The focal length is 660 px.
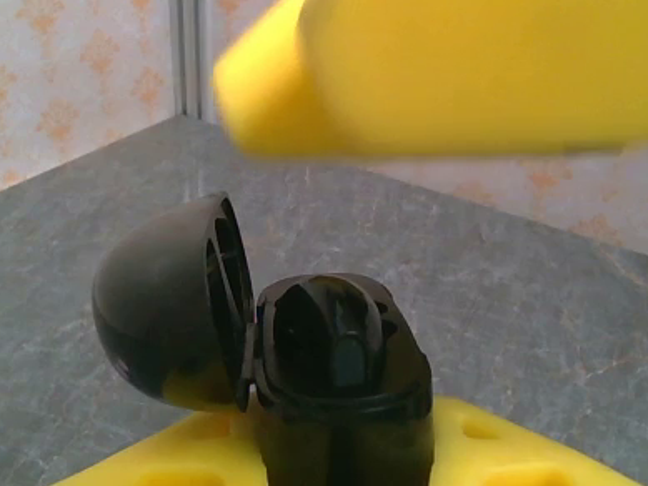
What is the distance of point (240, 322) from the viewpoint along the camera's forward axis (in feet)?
0.254

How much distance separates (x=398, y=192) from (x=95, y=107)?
0.377m

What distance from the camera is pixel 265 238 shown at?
24.40 inches

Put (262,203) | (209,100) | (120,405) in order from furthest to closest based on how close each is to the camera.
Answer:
(209,100) → (262,203) → (120,405)

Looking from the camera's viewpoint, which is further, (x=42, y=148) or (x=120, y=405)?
(x=42, y=148)

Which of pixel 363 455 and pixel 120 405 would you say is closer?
pixel 363 455

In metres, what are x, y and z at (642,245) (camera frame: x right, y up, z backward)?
(0.338, -0.002, -0.689)

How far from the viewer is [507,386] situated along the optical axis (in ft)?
1.552

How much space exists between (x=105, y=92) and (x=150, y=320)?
78.2 cm

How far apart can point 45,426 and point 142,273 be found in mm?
399

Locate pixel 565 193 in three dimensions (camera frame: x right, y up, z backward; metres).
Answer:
(0.263, 0.054, -0.706)

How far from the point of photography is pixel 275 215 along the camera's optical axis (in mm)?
658

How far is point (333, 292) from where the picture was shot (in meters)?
0.075

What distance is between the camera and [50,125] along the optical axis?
2.393 ft

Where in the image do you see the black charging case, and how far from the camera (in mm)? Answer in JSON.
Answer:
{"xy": [330, 426], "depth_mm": 67}

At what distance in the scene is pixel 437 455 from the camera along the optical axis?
7.2cm

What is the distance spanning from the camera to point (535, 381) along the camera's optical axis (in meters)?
0.478

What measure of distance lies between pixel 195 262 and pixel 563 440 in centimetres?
42.3
